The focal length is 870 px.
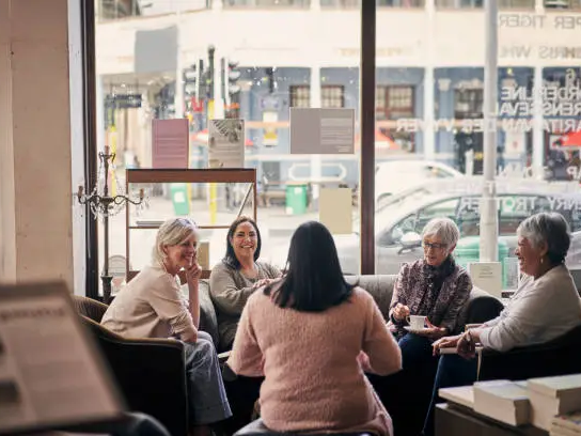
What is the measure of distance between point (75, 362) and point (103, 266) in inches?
162

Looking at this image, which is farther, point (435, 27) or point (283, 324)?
point (435, 27)

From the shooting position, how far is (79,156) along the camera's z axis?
5.35 metres

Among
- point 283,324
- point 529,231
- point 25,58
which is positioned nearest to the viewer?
point 283,324

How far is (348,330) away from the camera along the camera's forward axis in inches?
114

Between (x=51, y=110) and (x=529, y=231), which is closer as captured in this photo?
(x=529, y=231)

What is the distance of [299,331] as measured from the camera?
2879mm

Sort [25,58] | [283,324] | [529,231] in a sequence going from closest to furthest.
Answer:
[283,324], [529,231], [25,58]

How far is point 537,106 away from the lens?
19.3 ft

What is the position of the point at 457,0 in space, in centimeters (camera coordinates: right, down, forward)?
(111, -144, 577)

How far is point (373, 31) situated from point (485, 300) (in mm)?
1960

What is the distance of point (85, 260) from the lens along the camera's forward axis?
5517 millimetres

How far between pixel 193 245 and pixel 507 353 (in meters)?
1.58

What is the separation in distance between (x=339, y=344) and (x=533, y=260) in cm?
138

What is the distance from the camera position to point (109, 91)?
5.59 metres

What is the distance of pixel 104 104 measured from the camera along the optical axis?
5.59 metres

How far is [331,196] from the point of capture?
19.0 ft

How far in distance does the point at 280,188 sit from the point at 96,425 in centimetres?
437

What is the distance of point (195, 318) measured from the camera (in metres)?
4.51

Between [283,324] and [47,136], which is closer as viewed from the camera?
[283,324]

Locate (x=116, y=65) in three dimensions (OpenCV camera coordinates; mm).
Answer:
(-1123, -985, 5601)

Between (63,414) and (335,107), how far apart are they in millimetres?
4540

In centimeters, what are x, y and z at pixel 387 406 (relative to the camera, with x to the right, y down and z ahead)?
(52, 102, 469)
